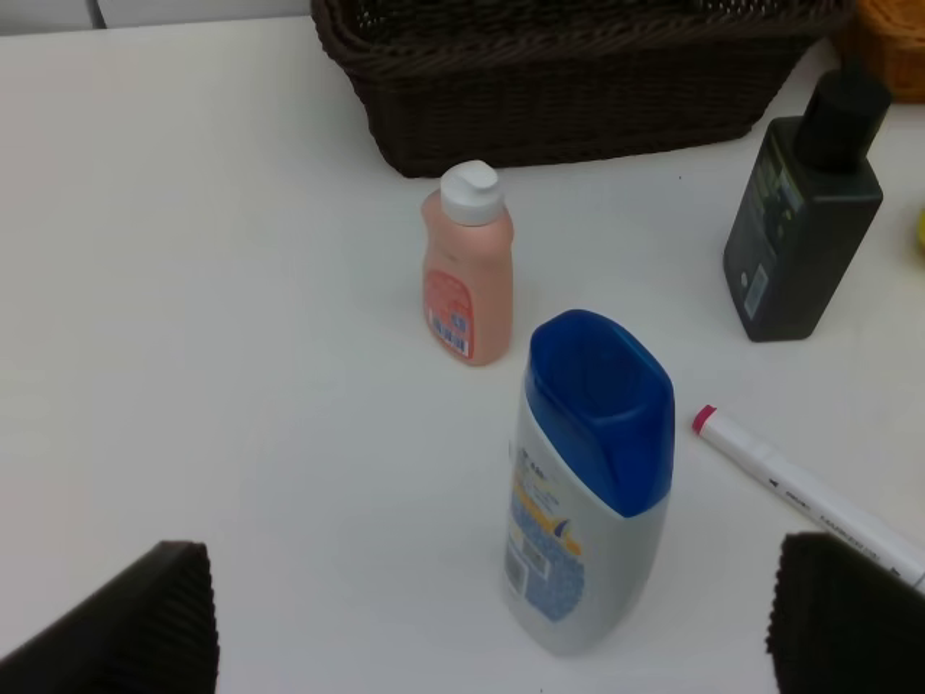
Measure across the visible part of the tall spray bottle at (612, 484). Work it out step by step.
Physical size ≈ 5.4 cm
Endpoints: (512, 478), (670, 489)
Size in the image = √((670 − 512)² + (489 − 478)²) = 158 px
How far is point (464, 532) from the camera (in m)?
0.406
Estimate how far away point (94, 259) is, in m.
0.494
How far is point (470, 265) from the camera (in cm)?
39.6
